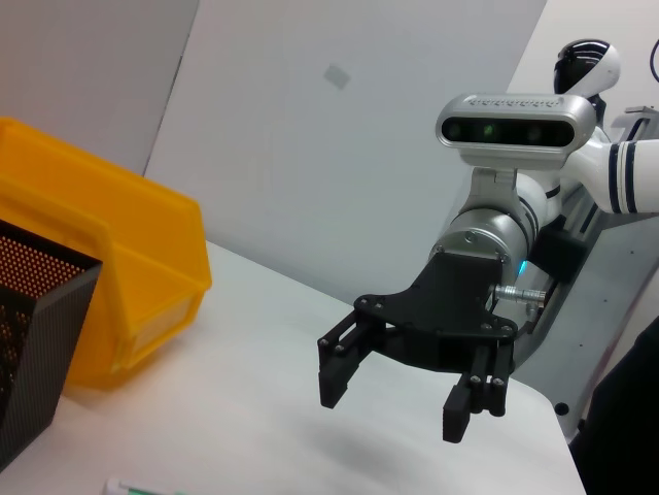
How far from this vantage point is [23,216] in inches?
15.63

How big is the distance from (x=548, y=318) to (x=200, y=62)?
1.611 m

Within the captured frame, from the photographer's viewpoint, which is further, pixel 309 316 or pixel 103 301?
pixel 309 316

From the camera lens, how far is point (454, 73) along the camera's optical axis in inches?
30.92

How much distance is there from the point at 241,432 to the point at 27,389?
17.1 cm

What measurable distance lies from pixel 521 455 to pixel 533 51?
2.041 metres

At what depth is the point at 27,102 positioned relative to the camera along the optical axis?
56.7 centimetres

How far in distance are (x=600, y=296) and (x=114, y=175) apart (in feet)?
6.367

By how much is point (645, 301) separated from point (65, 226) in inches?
82.31

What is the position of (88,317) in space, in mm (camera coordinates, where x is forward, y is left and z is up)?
(400, 148, -42)

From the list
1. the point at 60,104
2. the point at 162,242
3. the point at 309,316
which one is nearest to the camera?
the point at 162,242

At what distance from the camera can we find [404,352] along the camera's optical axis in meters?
0.356

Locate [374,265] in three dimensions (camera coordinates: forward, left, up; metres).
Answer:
(0.852, -0.071, -0.021)

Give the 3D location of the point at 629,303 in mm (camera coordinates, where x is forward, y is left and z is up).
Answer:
(2094, -1015, -177)

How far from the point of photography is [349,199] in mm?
836

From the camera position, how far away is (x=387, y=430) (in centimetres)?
54.0

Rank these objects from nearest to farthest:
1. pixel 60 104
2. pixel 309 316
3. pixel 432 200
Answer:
1. pixel 60 104
2. pixel 309 316
3. pixel 432 200

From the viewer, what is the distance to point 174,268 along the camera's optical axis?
0.522 meters

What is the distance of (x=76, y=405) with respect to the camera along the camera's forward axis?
1.344 ft

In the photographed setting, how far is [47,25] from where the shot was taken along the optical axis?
55.3 cm

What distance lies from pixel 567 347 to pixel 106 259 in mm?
2049

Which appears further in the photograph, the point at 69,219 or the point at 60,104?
the point at 60,104

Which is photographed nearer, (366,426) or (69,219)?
(69,219)
